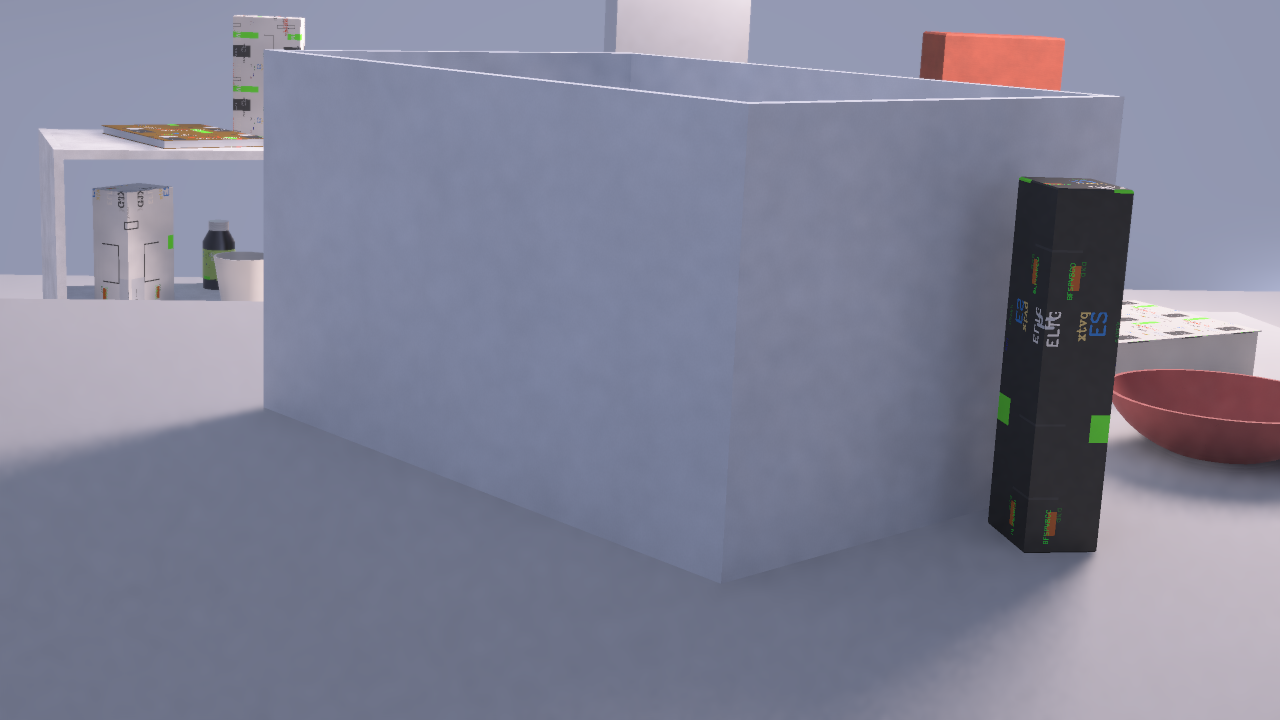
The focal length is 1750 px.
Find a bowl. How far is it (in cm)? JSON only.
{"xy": [1206, 402], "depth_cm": 114.7}
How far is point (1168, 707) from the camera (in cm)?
69.0
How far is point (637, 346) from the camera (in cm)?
83.2
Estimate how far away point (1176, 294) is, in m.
5.967
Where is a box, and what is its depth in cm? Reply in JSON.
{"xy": [1059, 362], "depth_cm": 85.4}
